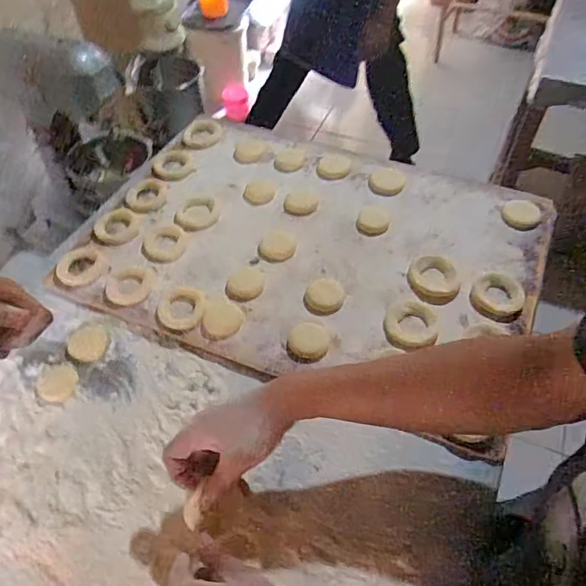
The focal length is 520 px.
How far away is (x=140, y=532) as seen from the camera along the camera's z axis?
1.649ft

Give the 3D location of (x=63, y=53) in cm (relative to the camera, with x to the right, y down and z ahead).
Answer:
(-69.6, -72.3, 157.4)

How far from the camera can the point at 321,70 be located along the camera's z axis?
2092mm

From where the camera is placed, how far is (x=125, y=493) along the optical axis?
52.5cm

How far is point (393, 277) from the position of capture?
2.338ft

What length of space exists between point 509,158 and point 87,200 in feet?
4.56

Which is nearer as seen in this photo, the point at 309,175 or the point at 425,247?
the point at 425,247

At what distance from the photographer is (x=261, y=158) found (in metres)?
0.86

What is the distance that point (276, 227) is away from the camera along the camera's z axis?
0.75 m

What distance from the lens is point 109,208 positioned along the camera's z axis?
2.569ft

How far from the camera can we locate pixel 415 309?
65.4 centimetres

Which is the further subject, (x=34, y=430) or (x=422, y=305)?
(x=422, y=305)

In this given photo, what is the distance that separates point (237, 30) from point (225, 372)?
246.1 cm

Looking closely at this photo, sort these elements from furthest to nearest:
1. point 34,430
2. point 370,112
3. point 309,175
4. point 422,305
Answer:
point 370,112 → point 309,175 → point 422,305 → point 34,430

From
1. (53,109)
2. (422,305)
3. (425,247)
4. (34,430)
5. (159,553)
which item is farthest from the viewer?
(53,109)

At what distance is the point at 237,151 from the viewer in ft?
2.83

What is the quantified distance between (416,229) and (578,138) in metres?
1.12

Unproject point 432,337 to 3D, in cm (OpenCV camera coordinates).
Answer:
(16.7, 5.4, 62.4)

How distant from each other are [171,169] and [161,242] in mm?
167

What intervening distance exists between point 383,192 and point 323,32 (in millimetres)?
1359

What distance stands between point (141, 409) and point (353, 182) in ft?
1.52

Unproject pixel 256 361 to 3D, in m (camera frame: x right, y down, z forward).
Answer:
(-0.044, 0.081, 0.619)

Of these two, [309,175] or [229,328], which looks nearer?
[229,328]
